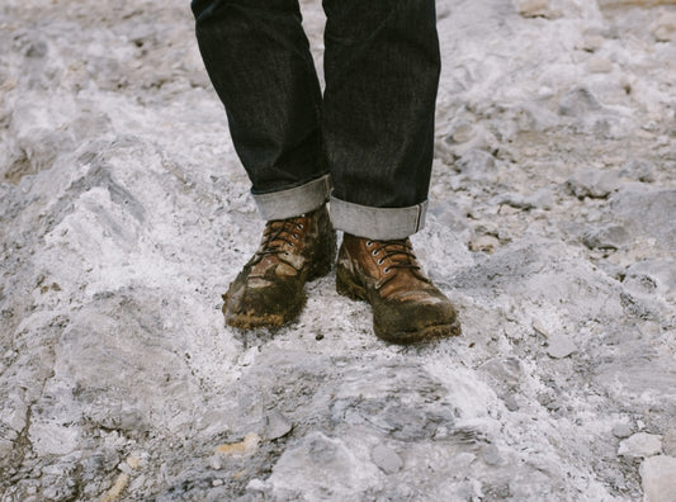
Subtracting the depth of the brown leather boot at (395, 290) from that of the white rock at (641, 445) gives -0.7 ft.
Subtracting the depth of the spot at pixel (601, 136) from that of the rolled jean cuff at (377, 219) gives -2.3 ft.
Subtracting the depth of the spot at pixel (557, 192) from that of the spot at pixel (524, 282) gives -1.2 ft.
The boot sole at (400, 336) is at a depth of 5.0 ft.
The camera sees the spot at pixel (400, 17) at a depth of 4.6 ft.
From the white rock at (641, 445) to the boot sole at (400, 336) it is 1.5 ft.
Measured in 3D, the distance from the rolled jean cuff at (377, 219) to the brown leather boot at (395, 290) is 0.5 ft.
